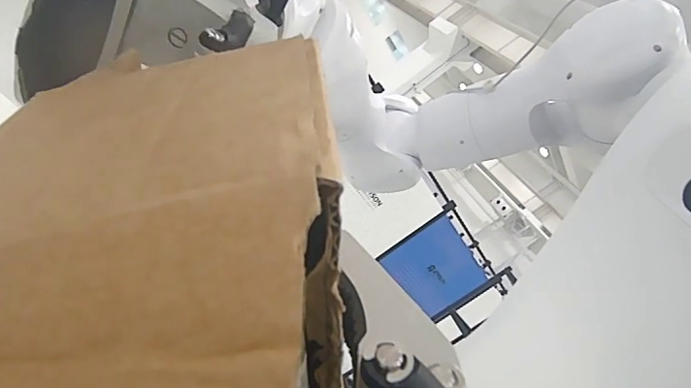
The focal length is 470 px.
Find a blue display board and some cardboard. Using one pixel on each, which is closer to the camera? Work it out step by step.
Blue display board: at (433, 263), depth ≈ 408.2 cm
Cardboard: at (32, 348), depth ≈ 6.9 cm
Depths: 6.9 < 408.2
Closer to the camera: cardboard
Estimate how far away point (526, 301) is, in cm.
34.9
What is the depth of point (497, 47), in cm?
585.1
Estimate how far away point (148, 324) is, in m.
0.070
